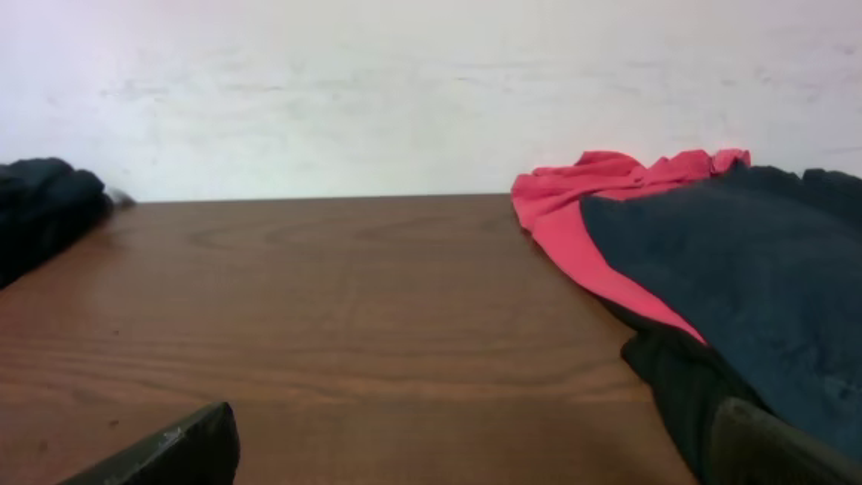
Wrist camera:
The left/right gap between the gripper fingers and the navy garment at 795,263 measures 10 inches to the right.
The approach-axis offset between the TCP and the navy garment at 795,263 is 11 inches.
